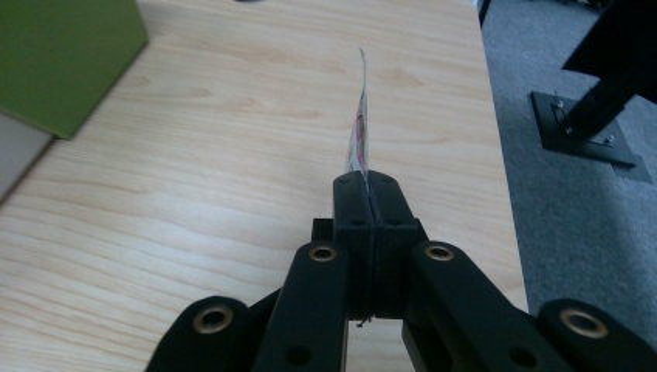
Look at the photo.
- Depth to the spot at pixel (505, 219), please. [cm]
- roughly 21.6 centimeters
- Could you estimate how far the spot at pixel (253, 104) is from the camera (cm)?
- roughly 25.3 centimeters
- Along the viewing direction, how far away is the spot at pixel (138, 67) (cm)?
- roughly 26.5 centimeters
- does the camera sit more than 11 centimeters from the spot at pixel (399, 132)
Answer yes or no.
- yes
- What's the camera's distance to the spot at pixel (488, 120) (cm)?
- roughly 26.9 centimeters
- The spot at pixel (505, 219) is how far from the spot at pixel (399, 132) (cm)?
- roughly 9.4 centimeters
